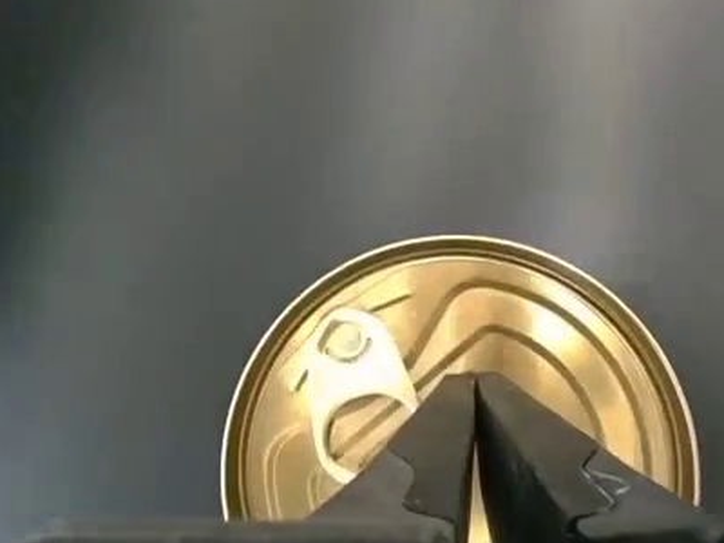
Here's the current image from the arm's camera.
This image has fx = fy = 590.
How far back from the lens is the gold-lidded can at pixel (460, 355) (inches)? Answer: 5 inches.
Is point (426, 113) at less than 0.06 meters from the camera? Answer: No.
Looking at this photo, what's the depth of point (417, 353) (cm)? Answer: 13 centimeters.
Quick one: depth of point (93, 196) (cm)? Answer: 15 centimeters.
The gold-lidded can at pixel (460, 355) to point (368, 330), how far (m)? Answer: 0.02 meters.
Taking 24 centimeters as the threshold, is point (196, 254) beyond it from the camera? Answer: No.
